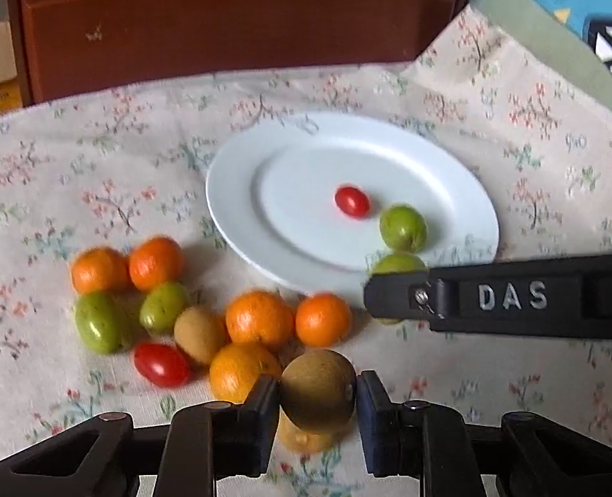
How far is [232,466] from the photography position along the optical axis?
100 mm

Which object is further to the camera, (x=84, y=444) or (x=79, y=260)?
(x=79, y=260)

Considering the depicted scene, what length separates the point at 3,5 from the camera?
50.7cm

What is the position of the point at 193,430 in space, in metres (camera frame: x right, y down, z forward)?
(-0.023, 0.036, 0.089)

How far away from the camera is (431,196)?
35.6 cm

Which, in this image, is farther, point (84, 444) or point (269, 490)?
point (269, 490)

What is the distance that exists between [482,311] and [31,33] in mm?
399

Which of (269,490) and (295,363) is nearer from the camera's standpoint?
(295,363)

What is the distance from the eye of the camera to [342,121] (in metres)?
0.40

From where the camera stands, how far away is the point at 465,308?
0.12 metres

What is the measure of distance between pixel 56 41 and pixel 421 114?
347mm

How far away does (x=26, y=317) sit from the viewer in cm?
23.7

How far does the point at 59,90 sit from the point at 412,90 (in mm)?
343

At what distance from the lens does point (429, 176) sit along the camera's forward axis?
37.1 centimetres

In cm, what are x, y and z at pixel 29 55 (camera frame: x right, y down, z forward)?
(-23.9, -16.8, 34.4)

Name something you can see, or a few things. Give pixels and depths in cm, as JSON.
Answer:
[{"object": "dark wooden cabinet", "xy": [224, 15], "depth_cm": 39.1}, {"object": "green jujube", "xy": [402, 228], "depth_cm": 28.9}, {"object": "white plate", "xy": [243, 216], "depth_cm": 30.1}, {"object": "brown kiwi", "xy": [318, 389], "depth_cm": 13.6}, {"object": "red cherry tomato", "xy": [351, 200], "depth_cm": 31.6}]

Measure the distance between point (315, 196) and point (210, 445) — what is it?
0.862 ft

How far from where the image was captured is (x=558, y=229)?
0.36 meters
